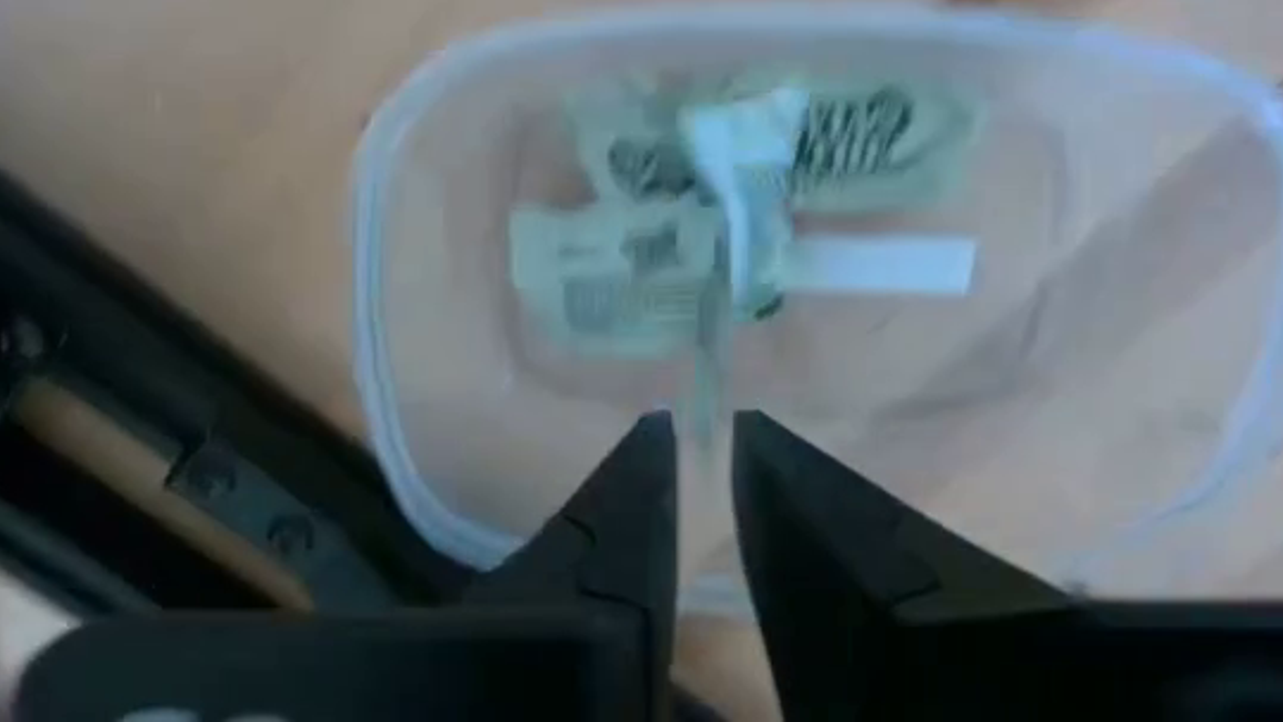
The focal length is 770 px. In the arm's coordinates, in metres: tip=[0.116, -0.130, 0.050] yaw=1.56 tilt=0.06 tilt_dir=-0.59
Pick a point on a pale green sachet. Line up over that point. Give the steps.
Pale green sachet: pixel (710, 222)
Where the gripper would land: (685, 298)
Offset right in the picture ≈ 0.005 m
Offset up in the picture ≈ 0.017 m
Picture right, in the arm's axes = (cos(yaw), sin(yaw)) = (cos(1.56), sin(1.56)) = (0.011, 1.000)
Picture up, in the arm's axes = (-sin(yaw), cos(yaw)) = (-1.000, 0.011)
Move = offset right × picture right + offset up × picture up = 0.005 × (0.011, 1.000) + 0.017 × (-1.000, 0.011) = (-0.017, 0.005) m
Target = tip + move = (0.116, -0.130) + (-0.017, 0.005) = (0.099, -0.125) m
Length of the move = √((-0.017)² + 0.005²) = 0.018 m
Lined up already (within 0.02 m)? 0.018 < 0.02, so yes
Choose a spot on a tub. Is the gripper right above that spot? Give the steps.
Tub: pixel (429, 437)
Where the gripper would land: (685, 298)
Offset right in the picture ≈ -0.059 m
Offset up in the picture ≈ -0.040 m
Picture right, in the arm's axes = (cos(yaw), sin(yaw)) = (cos(1.56), sin(1.56)) = (0.011, 1.000)
Picture up, in the arm's axes = (-sin(yaw), cos(yaw)) = (-1.000, 0.011)
Move = offset right × picture right + offset up × picture up = -0.059 × (0.011, 1.000) + (-0.040) × (-1.000, 0.011) = (0.039, -0.059) m
Target = tip + move = (0.116, -0.130) + (0.039, -0.059) = (0.155, -0.189) m
Length of the move = √(0.039² + (-0.059)²) = 0.071 m
Lined up (within 0.02 m)? 0.071 ≥ 0.02, so no
